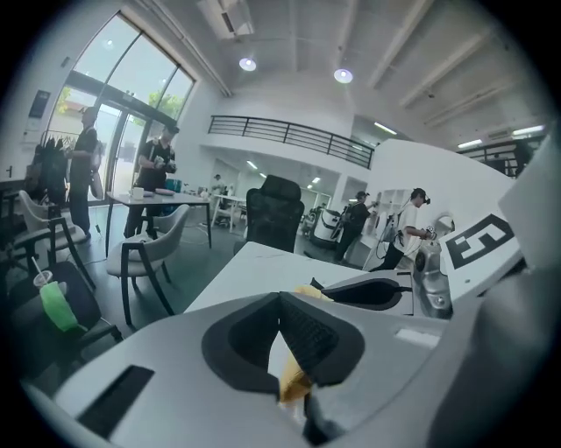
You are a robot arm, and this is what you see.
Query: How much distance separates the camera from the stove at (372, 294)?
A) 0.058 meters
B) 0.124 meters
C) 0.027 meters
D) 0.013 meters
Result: B) 0.124 meters
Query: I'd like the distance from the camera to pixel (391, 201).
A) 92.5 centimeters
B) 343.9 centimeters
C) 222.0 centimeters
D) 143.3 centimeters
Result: C) 222.0 centimeters
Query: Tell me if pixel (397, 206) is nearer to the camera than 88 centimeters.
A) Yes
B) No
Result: B) No
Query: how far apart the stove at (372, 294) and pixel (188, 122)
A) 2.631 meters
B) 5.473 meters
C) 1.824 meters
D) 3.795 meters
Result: B) 5.473 meters
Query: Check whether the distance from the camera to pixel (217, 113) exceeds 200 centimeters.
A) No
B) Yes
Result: B) Yes
